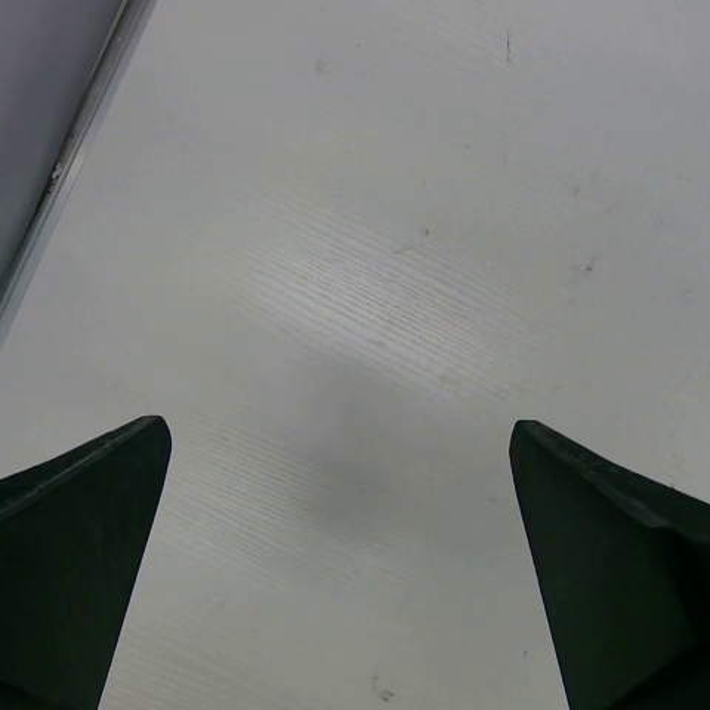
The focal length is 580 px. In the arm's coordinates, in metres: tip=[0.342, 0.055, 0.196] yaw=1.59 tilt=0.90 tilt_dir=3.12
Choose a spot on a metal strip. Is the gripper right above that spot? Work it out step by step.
Metal strip: pixel (34, 244)
Going straight down, the gripper lands at: (337, 399)
Error right in the picture ≈ -0.173 m
Error up in the picture ≈ 0.087 m
Picture right, in the arm's axes = (cos(yaw), sin(yaw)) = (cos(1.59), sin(1.59)) = (-0.019, 1.000)
Picture up, in the arm's axes = (-sin(yaw), cos(yaw)) = (-1.000, -0.019)
Move = error right · picture right + error up · picture up = -0.173 · (-0.019, 1.000) + 0.087 · (-1.000, -0.019) = (-0.084, -0.175) m
New position = tip + move = (0.342, 0.055) + (-0.084, -0.175) = (0.258, -0.120) m
Distance to move = √((-0.084)² + (-0.175)²) = 0.194 m
Lined up (within 0.02 m)? 0.194 ≥ 0.02, so no
